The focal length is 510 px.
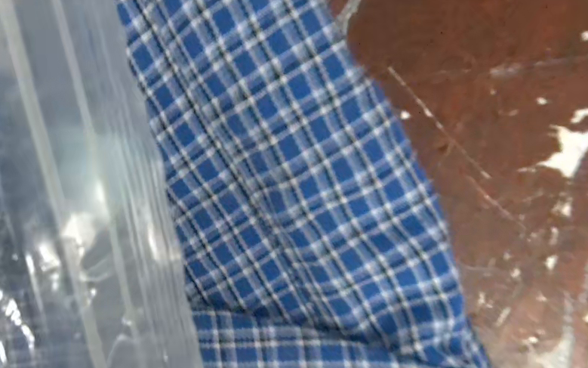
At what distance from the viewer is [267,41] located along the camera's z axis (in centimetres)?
11.6

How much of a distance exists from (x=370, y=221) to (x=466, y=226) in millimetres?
36

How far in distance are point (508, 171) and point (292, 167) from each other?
0.057 metres

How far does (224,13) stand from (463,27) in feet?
0.194

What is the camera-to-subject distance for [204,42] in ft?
0.376

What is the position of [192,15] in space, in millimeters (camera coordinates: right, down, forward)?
(-23, -34, 114)

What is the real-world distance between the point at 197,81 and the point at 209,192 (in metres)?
0.023

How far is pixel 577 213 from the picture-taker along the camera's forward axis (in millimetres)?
147

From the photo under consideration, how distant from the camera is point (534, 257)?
14.6cm

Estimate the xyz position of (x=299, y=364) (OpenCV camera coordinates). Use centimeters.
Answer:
(0.1, 3.9, 11.8)

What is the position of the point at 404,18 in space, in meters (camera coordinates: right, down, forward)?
(0.023, -0.036, 0.142)

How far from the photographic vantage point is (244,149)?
11.6 centimetres

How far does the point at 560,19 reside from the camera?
0.145 m

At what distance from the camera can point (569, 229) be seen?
0.147 metres

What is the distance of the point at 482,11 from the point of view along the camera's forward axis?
0.470 feet

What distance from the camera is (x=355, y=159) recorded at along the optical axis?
4.62 inches

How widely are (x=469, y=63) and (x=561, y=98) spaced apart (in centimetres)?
2.2
